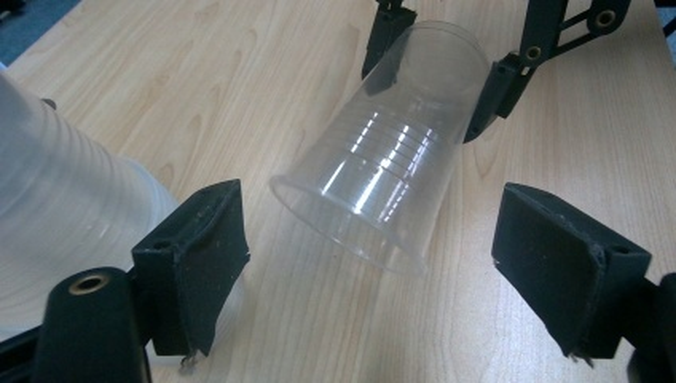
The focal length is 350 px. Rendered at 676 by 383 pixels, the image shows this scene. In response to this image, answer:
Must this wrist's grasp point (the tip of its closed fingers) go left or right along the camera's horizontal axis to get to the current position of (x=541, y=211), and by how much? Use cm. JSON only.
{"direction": "right", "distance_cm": 3.9}

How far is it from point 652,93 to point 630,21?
8.4 centimetres

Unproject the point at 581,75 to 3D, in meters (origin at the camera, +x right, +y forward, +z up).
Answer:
(0.181, 0.256, 0.087)

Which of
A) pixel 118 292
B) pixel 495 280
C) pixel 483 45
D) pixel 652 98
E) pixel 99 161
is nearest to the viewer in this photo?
pixel 118 292

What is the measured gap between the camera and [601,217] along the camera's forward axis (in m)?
0.197

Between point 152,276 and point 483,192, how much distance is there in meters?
0.196

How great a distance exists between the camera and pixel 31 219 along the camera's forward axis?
3.49 inches

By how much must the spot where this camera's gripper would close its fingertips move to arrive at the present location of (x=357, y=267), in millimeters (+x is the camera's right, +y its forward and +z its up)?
(2, 87, -36)

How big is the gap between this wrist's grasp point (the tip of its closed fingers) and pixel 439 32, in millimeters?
90

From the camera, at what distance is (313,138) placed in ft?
0.843

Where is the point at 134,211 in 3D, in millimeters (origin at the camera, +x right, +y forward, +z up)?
(-70, 119, -7)

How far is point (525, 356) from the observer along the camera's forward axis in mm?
166

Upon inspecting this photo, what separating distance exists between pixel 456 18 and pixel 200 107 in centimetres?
24.0

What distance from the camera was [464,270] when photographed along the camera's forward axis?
0.191m

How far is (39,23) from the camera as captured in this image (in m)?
1.637

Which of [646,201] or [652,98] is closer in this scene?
[646,201]

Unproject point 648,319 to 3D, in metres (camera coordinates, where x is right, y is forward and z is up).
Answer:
(0.056, 0.063, -0.023)

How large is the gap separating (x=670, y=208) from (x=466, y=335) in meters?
0.141

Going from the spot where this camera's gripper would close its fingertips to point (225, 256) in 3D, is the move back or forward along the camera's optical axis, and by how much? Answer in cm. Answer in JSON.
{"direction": "back", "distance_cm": 2.6}

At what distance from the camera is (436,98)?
5.58 inches

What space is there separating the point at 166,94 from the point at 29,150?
24.2 centimetres

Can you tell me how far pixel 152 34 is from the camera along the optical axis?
36.1 centimetres

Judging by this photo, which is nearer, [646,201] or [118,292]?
[118,292]

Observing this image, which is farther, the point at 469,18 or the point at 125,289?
the point at 469,18

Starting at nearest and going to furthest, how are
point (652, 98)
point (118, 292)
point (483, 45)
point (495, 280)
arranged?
point (118, 292), point (495, 280), point (652, 98), point (483, 45)

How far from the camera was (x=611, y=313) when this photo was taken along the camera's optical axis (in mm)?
67

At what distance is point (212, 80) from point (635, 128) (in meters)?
0.323
